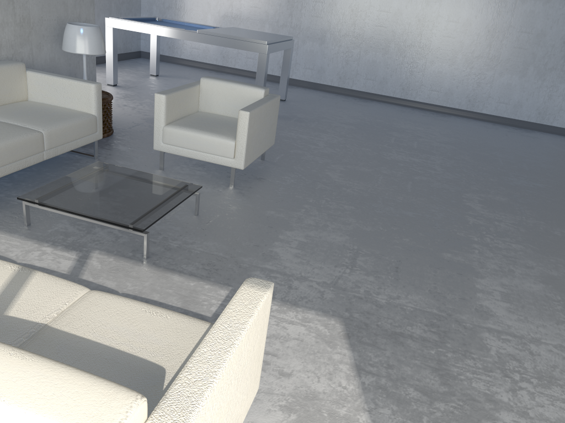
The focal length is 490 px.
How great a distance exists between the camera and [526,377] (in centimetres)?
216

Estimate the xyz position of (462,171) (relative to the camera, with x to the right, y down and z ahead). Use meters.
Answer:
(1.80, -0.40, 4.88)

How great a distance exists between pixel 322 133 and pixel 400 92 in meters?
2.69

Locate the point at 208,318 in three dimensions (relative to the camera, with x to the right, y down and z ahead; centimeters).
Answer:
(-34, 49, 224)

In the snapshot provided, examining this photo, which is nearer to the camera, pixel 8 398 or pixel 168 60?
pixel 8 398

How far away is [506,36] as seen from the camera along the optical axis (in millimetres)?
6945

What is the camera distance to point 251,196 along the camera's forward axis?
360cm

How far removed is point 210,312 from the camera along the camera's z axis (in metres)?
2.28

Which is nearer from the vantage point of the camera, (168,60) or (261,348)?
(261,348)

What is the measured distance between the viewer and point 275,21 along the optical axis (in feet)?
25.4

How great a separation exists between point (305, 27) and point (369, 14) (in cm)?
100

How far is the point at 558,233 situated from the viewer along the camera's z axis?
12.3 ft

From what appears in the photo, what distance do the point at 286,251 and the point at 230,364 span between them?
1.73 m

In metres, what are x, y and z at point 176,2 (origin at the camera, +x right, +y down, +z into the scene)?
(-1.74, -3.45, 8.07)

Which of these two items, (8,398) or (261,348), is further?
(261,348)

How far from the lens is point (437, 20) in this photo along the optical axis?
280 inches

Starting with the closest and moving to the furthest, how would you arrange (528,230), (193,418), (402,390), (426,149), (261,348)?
1. (193,418)
2. (261,348)
3. (402,390)
4. (528,230)
5. (426,149)

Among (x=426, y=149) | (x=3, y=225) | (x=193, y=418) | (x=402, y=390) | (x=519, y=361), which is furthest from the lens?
(x=426, y=149)

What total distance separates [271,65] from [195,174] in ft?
15.4

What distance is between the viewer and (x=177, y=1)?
807cm

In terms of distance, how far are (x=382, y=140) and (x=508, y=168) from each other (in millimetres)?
1374

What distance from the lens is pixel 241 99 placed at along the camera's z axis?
159 inches

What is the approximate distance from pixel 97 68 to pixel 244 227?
526 centimetres
